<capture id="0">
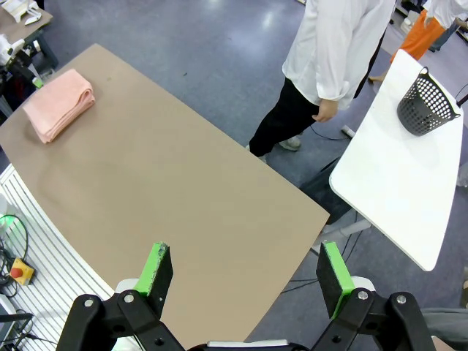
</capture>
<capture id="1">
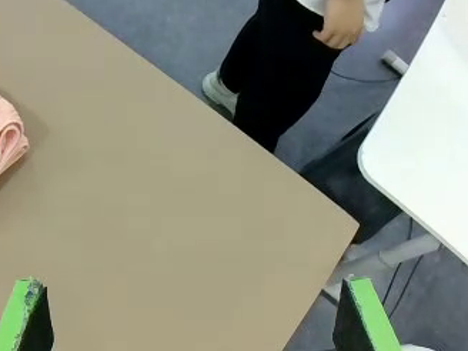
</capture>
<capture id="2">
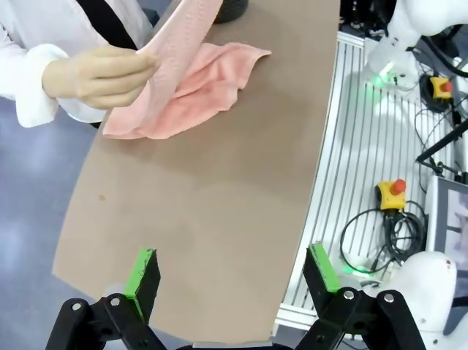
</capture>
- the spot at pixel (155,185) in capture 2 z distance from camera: 63 cm.
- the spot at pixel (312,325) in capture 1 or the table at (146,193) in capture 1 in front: The table at (146,193) in capture 1.
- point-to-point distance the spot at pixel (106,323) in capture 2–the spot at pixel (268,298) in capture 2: 51 cm.
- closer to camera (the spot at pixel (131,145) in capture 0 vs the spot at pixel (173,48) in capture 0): The spot at pixel (131,145) in capture 0.
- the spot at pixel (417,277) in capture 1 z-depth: 183 cm.
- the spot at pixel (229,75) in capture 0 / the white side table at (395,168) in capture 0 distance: 158 cm.
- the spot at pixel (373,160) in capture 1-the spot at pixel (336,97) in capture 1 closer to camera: The spot at pixel (373,160) in capture 1.
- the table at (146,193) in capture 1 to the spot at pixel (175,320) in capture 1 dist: 20 cm.
